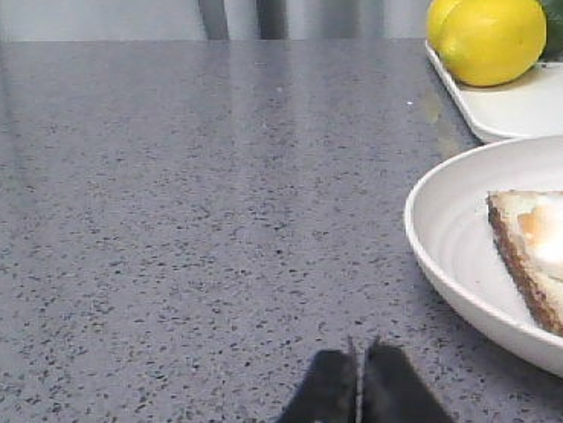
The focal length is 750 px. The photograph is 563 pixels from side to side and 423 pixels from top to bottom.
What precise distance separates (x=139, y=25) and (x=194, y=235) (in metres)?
0.413

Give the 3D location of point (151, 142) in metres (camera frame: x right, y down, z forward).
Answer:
(-0.077, -0.041, 0.457)

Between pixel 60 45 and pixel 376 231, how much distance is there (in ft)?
1.553

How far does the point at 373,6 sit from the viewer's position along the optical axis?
71.5 cm

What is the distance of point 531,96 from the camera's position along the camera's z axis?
1.625 ft

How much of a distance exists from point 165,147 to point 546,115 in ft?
0.773

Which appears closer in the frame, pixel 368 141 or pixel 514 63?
pixel 368 141

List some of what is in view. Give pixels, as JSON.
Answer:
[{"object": "plate", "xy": [473, 278]}]

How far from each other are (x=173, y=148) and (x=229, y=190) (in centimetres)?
7.7

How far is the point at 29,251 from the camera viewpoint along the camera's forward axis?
1.104 ft

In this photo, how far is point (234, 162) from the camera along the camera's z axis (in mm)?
420

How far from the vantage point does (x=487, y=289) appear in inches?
10.77

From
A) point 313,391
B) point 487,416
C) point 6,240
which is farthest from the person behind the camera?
point 6,240

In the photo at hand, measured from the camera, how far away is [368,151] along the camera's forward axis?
1.389ft

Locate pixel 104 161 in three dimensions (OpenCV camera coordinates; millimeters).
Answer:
(-99, -28, 434)

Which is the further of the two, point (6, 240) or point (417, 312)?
point (6, 240)

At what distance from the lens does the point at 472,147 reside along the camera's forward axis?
0.423 meters

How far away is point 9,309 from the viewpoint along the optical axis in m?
0.293
